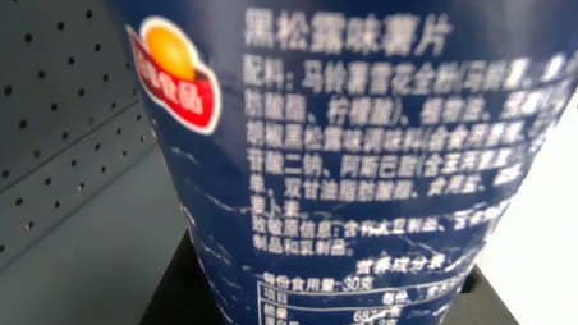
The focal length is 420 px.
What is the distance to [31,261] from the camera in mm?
282

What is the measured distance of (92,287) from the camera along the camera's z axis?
0.907ft

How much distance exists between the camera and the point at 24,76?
9.81 inches

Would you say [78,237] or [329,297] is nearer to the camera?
[329,297]

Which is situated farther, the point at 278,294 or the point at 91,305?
the point at 91,305

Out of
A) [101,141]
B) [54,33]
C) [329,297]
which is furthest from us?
[101,141]

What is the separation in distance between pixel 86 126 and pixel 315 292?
0.968 ft

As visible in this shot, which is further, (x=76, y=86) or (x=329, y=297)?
(x=76, y=86)

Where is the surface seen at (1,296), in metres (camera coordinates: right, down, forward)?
(-0.187, 0.087, 0.259)

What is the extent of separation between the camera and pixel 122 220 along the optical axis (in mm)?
324

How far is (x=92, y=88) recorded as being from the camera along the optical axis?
0.985 feet

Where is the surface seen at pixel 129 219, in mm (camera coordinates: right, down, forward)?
(-127, 46, 327)

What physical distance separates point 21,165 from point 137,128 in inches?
4.26

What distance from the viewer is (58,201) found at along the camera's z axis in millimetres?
299

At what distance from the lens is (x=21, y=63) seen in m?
0.245

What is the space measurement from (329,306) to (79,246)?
292 millimetres

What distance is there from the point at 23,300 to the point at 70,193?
8.1 cm

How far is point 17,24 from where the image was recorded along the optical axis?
0.237 m

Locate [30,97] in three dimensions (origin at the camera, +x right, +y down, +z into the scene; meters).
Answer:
(-0.162, -0.040, 0.256)

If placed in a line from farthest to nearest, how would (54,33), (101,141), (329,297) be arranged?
(101,141), (54,33), (329,297)

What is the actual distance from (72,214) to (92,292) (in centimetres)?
7.3

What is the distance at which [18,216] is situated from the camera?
0.270 metres

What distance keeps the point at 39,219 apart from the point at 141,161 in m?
0.106
